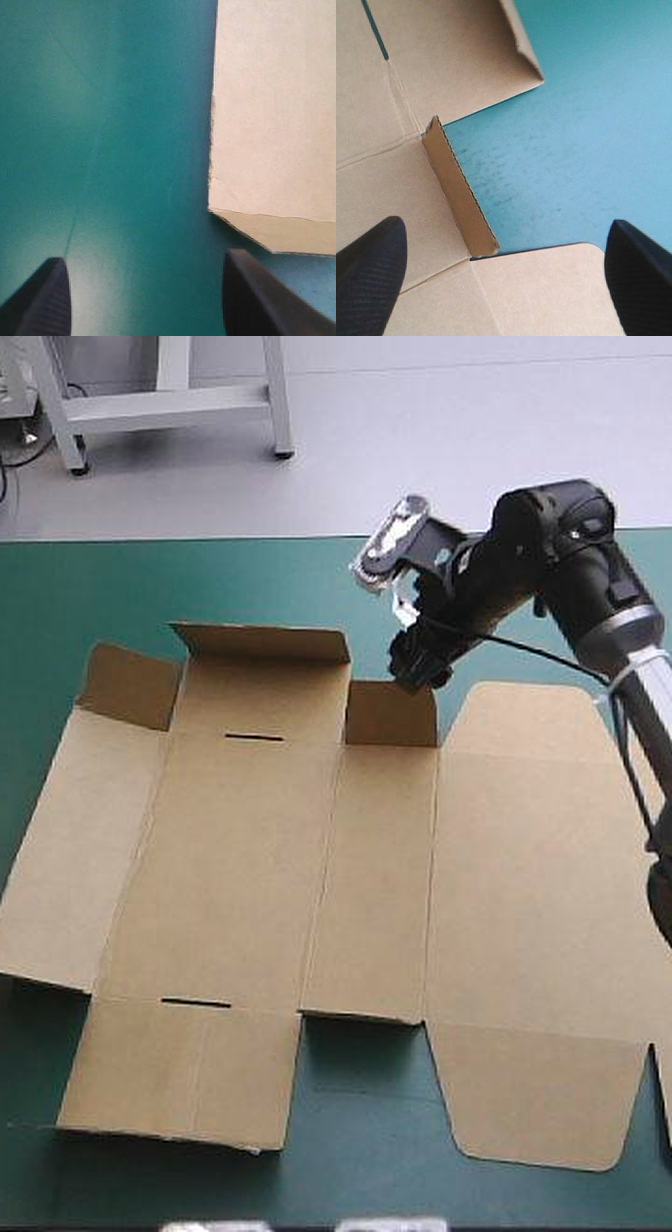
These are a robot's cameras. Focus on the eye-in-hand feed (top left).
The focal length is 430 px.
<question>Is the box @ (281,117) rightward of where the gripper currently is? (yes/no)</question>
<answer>yes</answer>
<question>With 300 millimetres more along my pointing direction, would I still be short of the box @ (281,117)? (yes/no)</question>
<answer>no</answer>
